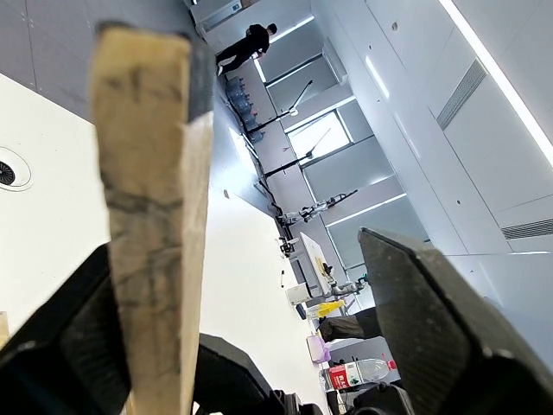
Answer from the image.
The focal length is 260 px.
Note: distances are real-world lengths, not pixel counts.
The direct distance between pixel (x=102, y=355) and pixel (x=102, y=294) works out to 1.6 centimetres.
The distance from the camera to pixel (x=13, y=301) exceeds that to pixel (x=102, y=355) by 17.6 centimetres.
Pixel (x=433, y=264) and pixel (x=274, y=290) are 96.0 centimetres apart.
Between pixel (x=274, y=290) and pixel (x=433, y=264), the lens is nearest to pixel (x=433, y=264).
The depth of pixel (x=543, y=375) is 5.4 centimetres.
Between pixel (x=102, y=294) and pixel (x=351, y=379), the one that lies farther from the camera is pixel (x=351, y=379).
